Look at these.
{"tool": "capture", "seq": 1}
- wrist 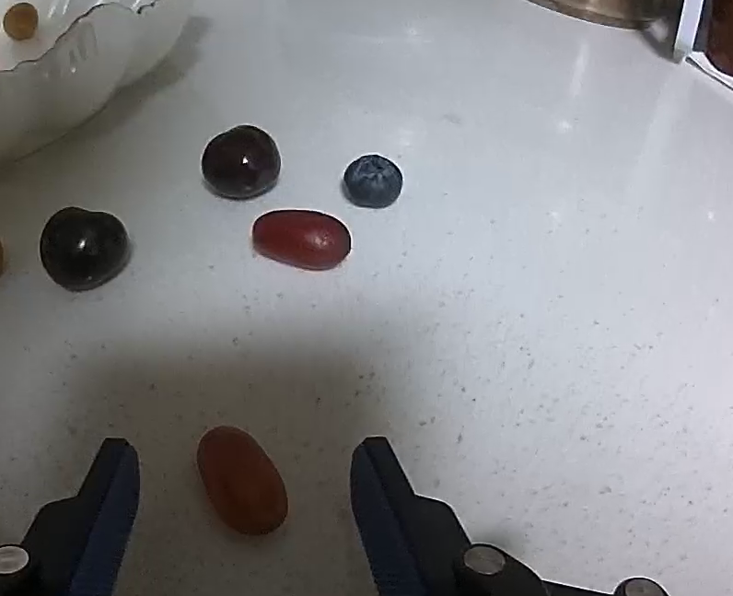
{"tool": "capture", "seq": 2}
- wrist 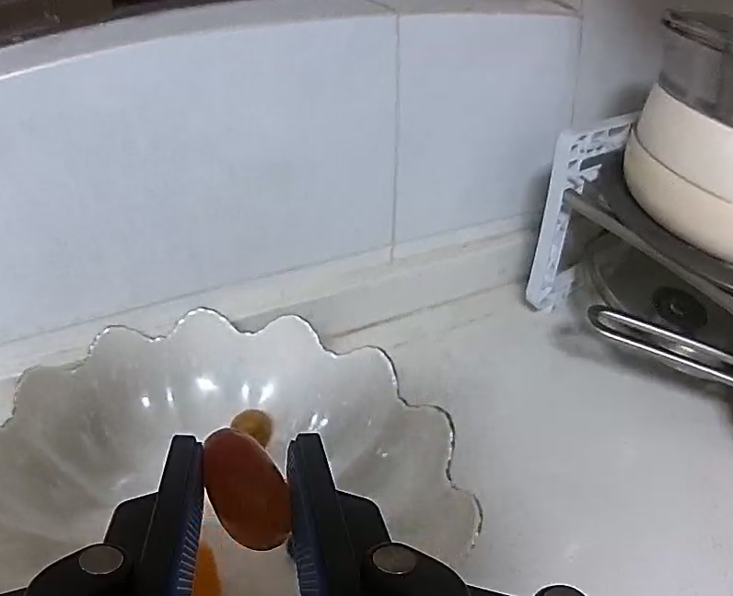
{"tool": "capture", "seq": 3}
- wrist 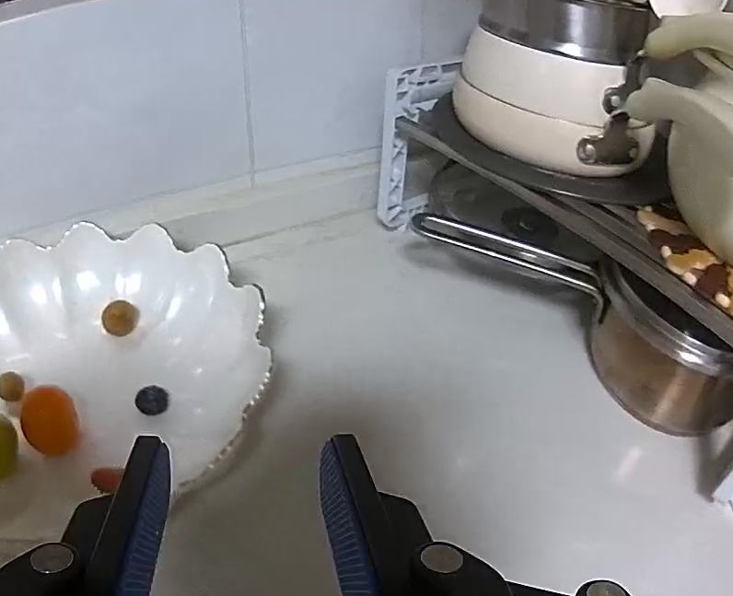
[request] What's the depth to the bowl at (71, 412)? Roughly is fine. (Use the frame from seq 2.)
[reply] Somewhere near 320mm.
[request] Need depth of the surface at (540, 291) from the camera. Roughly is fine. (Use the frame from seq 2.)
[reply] I'd say 467mm.
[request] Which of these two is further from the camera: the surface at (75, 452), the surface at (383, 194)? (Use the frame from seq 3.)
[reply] Probably the surface at (383, 194).
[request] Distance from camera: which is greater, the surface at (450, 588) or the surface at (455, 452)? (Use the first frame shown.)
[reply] The surface at (455, 452) sits farther back.
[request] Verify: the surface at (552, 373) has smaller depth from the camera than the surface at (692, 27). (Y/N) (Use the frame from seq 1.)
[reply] Y
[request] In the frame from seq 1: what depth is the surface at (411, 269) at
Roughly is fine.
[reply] Looks like 190mm.
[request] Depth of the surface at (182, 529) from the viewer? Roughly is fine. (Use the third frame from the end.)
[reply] The surface at (182, 529) sits about 125mm away.
